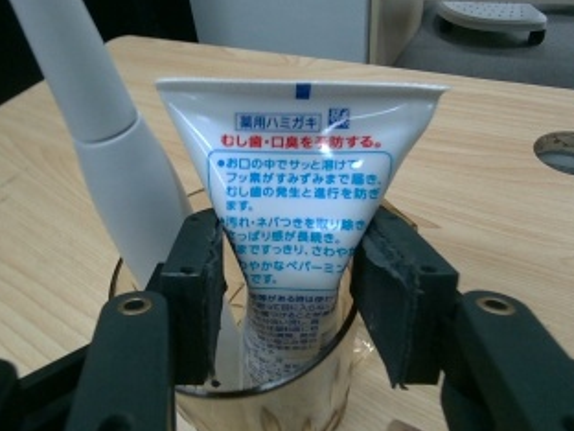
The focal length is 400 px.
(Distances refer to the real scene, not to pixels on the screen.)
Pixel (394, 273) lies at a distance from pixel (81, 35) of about 80 millimeters.
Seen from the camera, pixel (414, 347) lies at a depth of 75 millimeters.
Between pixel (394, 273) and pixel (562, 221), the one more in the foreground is pixel (394, 273).
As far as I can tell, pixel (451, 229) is 249 millimeters from the camera.
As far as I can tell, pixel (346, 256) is 90 millimeters from the camera.
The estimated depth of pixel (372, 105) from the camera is 83 millimeters.
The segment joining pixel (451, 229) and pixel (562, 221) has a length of 61 millimeters.
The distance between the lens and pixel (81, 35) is 81 millimeters.
